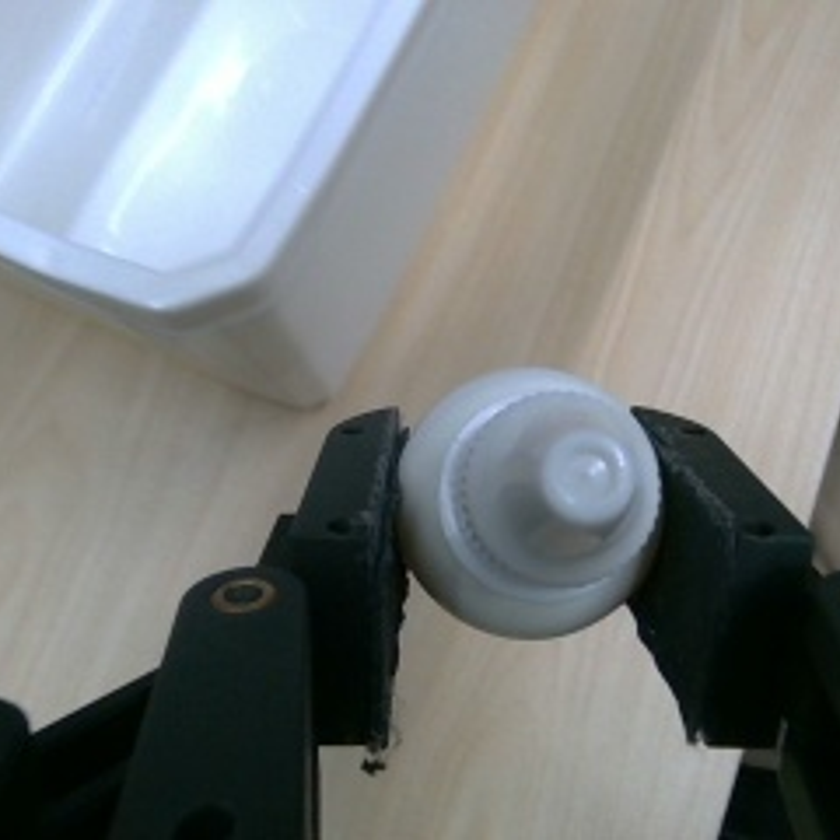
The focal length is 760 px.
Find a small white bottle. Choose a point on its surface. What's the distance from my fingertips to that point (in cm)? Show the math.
Where the fingertips would meet: pixel (512, 470), depth ≈ 11.4 cm
Small white bottle: pixel (526, 502), depth ≈ 7.9 cm
Ahead = object depth - fingertip depth = 7.9 - 11.4 = -3.5 cm
Right of the fingertips ≈ -0.1 cm
Down from the fingertips ≈ 0.1 cm
Total distance = √(ahead² + right² + down²) = √((-3.5)² + (-0.1)² + 0.1²) = 3.5 cm
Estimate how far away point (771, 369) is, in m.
0.264
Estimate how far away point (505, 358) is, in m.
0.266
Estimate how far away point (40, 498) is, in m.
0.259
